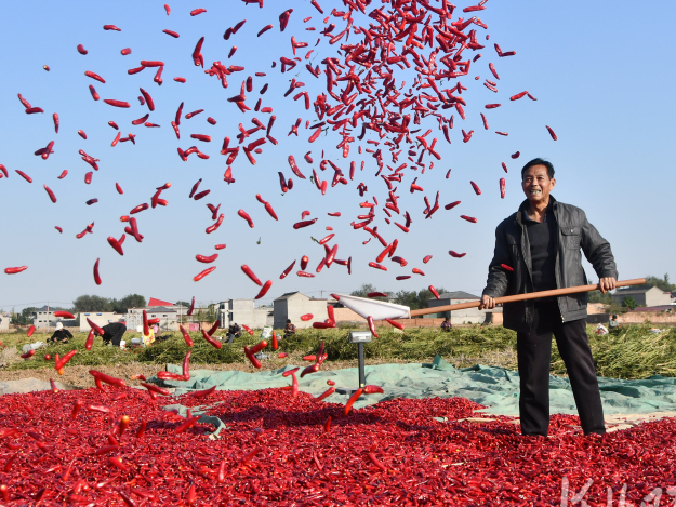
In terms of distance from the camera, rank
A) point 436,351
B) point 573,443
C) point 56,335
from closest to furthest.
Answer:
1. point 573,443
2. point 436,351
3. point 56,335

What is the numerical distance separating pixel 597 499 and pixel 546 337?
153 centimetres

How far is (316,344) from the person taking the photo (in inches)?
639

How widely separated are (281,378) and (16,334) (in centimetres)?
3271

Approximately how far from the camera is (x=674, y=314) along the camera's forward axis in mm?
48096

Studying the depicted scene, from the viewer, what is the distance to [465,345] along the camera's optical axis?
14254mm

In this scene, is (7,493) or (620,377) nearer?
(7,493)

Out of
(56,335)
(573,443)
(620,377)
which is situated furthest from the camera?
(56,335)

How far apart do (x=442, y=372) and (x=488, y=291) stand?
5207 millimetres

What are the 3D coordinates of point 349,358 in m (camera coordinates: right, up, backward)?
(0.29, -2.60, -14.52)

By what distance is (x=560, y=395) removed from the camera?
6963mm

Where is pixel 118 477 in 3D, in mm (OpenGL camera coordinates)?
(-1342, -1369, -3530)

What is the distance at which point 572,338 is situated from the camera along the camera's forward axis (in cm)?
421

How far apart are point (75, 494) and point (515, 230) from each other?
3.46 meters

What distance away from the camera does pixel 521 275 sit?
447 cm

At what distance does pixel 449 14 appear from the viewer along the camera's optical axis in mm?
5902

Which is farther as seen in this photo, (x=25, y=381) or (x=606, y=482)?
(x=25, y=381)

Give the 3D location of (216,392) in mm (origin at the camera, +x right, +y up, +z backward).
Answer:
(-1559, -1796, -7490)

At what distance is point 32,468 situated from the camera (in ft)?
12.4

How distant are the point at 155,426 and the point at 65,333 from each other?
49.4 ft

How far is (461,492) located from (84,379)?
9.13 m

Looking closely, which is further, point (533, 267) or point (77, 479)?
point (533, 267)

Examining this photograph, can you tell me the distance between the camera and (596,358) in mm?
10020
